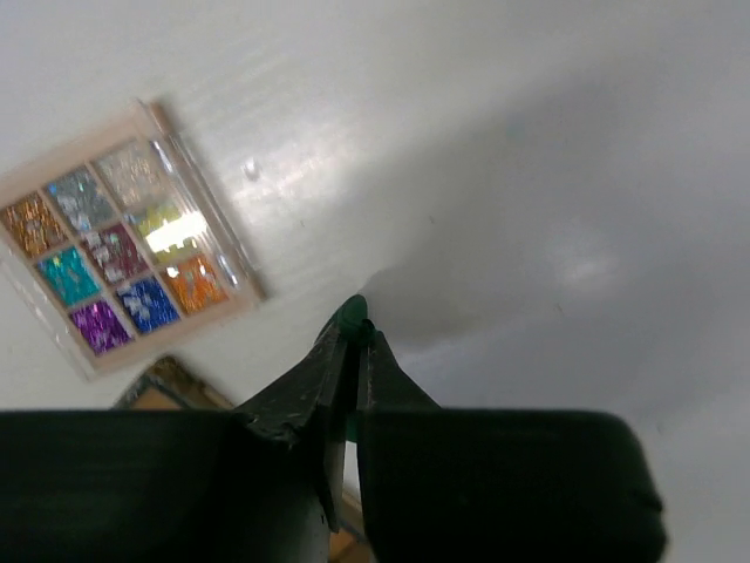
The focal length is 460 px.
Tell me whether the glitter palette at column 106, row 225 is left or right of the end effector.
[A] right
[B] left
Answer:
[B] left
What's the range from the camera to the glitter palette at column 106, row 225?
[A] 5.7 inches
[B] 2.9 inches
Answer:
[A] 5.7 inches
